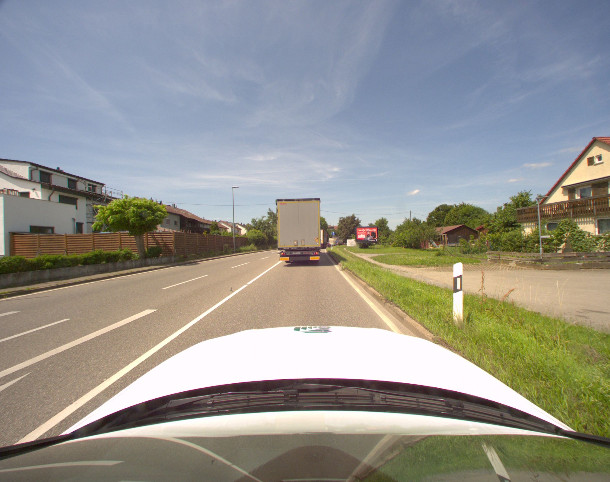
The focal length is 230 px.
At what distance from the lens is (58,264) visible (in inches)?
370

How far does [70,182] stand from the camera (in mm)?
25343

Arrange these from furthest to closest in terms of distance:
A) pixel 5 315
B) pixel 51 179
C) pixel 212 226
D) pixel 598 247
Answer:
pixel 212 226 > pixel 51 179 > pixel 598 247 > pixel 5 315

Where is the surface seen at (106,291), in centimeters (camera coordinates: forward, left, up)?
(749, 667, -167)

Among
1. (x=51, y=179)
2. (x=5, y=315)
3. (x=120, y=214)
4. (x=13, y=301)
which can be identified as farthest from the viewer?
(x=51, y=179)

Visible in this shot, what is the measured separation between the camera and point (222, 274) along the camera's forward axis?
1066 centimetres

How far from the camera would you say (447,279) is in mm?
10731

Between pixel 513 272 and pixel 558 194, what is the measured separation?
15.2 m

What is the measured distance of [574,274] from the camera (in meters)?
11.4

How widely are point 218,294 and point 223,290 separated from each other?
56 cm

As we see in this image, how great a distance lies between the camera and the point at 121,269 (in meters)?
12.2

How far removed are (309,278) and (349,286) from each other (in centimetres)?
225

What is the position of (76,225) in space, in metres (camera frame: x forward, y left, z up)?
(20.94, 21.40, 1.29)

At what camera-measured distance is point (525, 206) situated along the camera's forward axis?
82.2 ft

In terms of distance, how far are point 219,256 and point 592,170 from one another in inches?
1261

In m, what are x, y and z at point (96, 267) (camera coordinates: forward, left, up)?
(10.83, 10.11, -1.32)

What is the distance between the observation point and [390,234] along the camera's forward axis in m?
70.7

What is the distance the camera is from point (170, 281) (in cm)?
903

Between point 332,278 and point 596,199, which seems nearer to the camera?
point 332,278

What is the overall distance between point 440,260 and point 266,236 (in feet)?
95.6

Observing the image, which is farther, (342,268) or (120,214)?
(120,214)

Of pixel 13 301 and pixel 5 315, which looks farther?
pixel 13 301

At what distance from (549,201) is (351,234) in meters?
42.5
